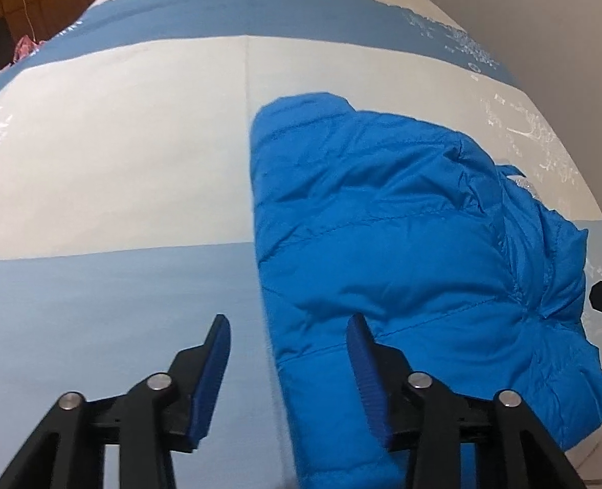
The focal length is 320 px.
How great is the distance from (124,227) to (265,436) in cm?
19.6

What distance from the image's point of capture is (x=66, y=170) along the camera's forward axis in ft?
0.805

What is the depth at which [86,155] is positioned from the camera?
0.256 metres

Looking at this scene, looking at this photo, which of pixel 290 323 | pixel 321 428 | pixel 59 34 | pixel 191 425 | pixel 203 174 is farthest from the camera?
pixel 59 34

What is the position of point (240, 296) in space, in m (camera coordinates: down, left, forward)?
(0.038, 0.044, 0.226)

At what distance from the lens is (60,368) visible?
0.570ft

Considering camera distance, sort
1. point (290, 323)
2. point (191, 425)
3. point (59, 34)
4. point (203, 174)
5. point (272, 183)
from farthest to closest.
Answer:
1. point (59, 34)
2. point (203, 174)
3. point (272, 183)
4. point (290, 323)
5. point (191, 425)

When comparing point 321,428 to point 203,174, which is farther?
point 203,174

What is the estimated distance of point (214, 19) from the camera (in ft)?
1.332

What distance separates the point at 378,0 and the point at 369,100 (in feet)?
1.622

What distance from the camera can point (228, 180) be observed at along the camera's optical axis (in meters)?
0.268

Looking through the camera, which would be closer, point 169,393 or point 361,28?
point 169,393

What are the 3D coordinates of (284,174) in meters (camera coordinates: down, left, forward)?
(-0.048, 0.011, 0.216)

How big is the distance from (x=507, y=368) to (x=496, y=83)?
0.606 meters

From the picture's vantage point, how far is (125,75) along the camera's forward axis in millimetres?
316

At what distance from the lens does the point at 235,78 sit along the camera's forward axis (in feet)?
1.098

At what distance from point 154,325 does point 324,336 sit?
12.6cm

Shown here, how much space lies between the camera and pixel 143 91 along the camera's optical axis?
0.305 metres

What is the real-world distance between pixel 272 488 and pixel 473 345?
16.0cm

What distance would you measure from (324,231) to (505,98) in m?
0.543

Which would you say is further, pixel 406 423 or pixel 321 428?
pixel 321 428

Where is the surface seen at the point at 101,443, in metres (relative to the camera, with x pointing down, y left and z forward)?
(0.054, 0.053, 0.060)

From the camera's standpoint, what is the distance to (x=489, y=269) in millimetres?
163
